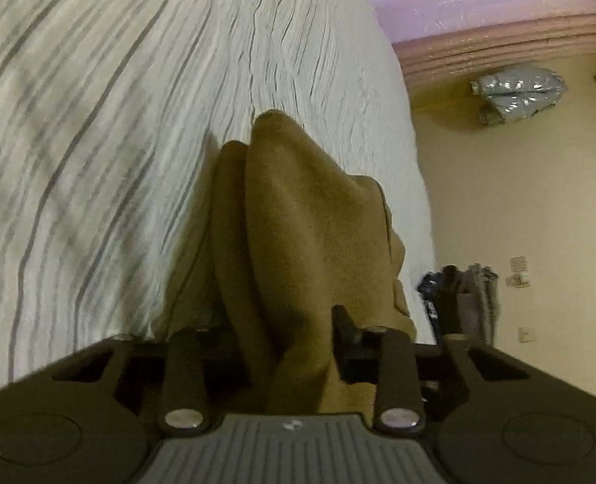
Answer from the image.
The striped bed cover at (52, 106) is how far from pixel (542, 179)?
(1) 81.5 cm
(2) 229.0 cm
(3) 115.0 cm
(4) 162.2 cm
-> (2)
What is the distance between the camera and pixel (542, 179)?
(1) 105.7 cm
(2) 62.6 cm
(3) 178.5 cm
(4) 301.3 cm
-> (3)
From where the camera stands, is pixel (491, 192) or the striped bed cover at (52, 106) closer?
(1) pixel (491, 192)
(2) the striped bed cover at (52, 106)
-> (2)
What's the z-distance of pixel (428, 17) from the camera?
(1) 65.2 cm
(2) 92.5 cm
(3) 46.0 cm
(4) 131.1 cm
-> (4)
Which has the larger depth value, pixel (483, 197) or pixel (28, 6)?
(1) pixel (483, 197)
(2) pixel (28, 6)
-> (1)
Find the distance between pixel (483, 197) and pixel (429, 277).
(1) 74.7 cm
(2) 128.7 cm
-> (2)
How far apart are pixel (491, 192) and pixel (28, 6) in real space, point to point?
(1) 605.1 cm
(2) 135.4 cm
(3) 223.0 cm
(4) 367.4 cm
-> (3)
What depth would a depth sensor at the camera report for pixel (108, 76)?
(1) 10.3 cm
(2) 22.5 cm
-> (1)
